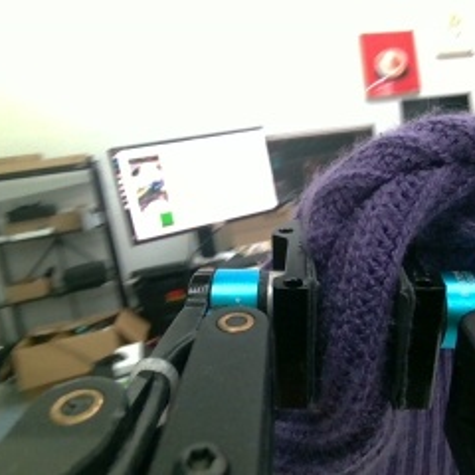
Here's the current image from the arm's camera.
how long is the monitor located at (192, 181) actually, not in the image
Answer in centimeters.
Around 60.4 cm.

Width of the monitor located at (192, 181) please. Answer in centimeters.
Around 35.3 cm.

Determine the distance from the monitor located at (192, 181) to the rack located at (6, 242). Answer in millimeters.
Around 1660 mm.

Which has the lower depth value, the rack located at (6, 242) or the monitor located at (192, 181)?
The monitor.

